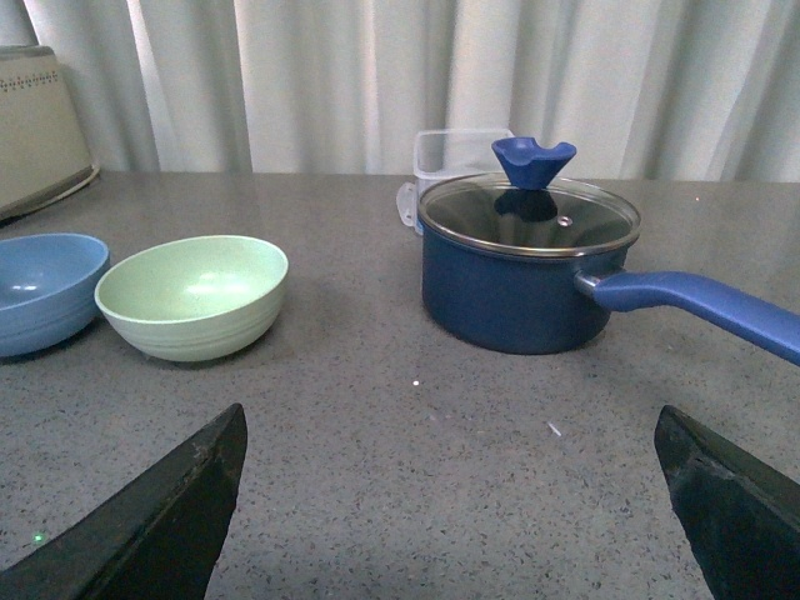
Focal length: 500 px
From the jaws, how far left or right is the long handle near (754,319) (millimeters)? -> 167 right
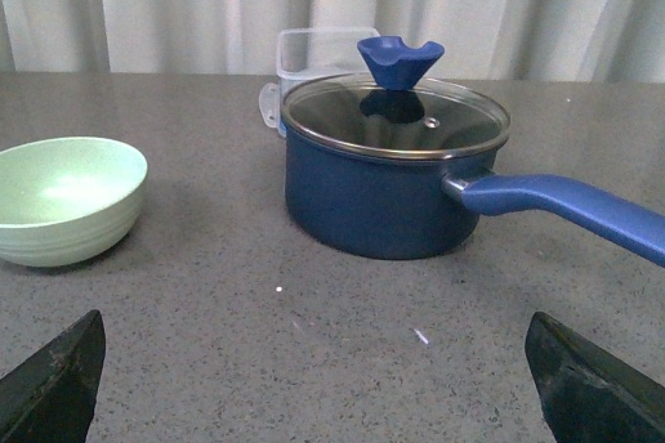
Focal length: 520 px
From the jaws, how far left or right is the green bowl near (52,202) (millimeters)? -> 185 left
